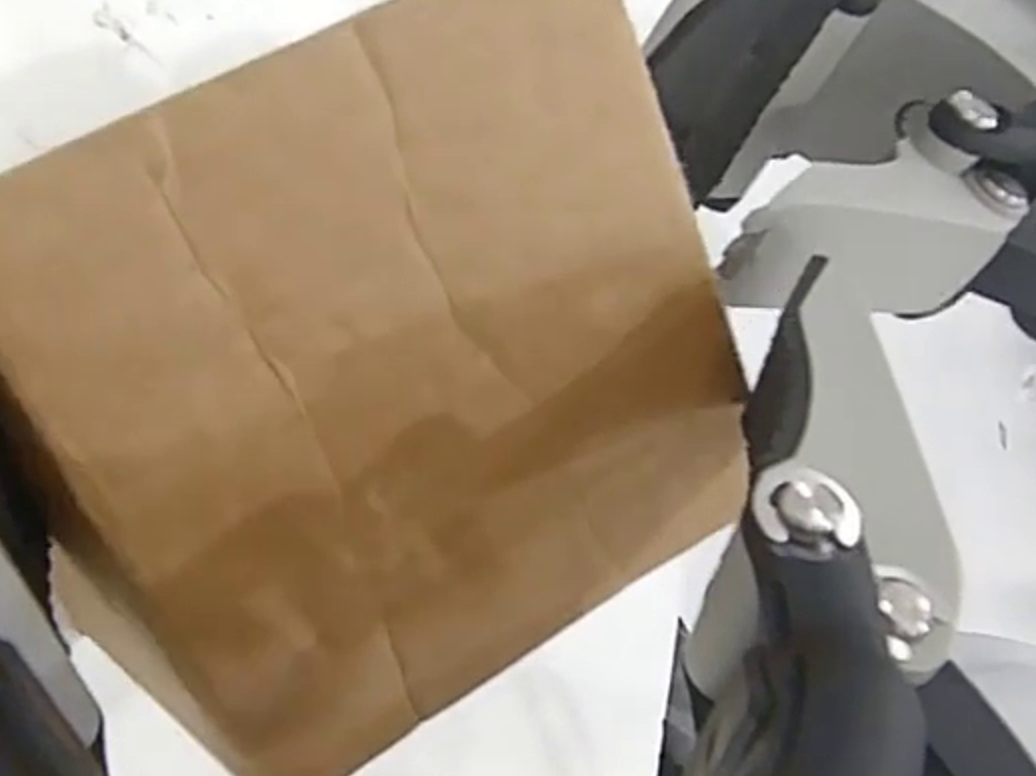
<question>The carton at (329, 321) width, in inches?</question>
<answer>3.3 inches.</answer>
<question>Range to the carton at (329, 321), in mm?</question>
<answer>105 millimetres.</answer>
